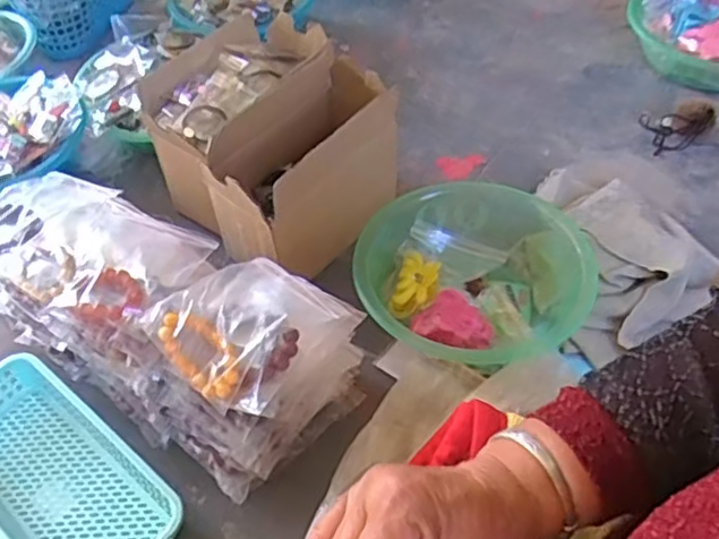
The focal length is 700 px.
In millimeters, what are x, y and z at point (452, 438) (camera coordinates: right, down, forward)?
(75, 137, 572)

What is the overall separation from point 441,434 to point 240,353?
0.182m

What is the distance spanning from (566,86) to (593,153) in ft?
0.474

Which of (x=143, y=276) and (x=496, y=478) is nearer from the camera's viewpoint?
(x=496, y=478)

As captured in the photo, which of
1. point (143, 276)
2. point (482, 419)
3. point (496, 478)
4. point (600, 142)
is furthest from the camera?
point (600, 142)

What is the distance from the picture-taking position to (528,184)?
2.976 ft

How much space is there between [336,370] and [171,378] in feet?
0.496

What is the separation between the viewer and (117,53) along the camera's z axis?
0.995 metres

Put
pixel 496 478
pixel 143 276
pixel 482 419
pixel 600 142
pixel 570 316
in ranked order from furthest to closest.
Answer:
pixel 600 142 → pixel 570 316 → pixel 143 276 → pixel 482 419 → pixel 496 478

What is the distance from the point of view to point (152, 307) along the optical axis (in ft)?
1.983

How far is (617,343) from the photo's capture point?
2.425 ft

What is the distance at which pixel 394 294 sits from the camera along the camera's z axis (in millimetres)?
752

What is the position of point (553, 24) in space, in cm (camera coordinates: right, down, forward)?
(30.6, -38.9, 113.2)

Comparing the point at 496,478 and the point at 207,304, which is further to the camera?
the point at 207,304

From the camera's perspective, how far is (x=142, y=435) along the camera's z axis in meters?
0.683

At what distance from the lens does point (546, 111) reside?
99.4 cm

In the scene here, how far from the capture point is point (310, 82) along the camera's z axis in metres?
0.781

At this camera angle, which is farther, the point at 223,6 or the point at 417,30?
the point at 417,30

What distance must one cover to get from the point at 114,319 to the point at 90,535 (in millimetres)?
209

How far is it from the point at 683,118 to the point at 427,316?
1.518 ft

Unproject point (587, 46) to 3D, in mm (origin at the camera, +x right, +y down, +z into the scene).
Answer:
(343, -337, 1084)

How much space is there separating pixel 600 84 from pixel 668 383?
0.756 meters

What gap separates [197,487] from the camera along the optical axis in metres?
0.667
